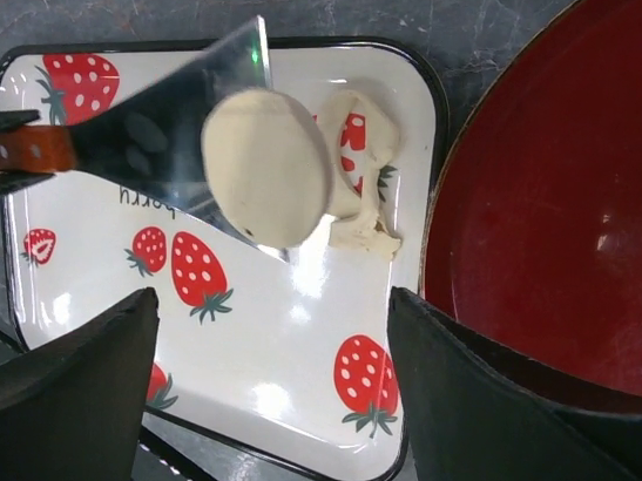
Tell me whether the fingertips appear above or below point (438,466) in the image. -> above
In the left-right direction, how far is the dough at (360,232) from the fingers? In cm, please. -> right 4.7 cm
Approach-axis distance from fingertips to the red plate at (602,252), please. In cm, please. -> 6.3 cm
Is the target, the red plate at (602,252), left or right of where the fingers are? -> right
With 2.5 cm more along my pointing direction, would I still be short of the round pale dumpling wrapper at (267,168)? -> yes
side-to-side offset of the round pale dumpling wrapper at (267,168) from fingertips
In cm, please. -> left 0.2 cm
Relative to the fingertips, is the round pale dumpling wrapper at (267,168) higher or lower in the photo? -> higher
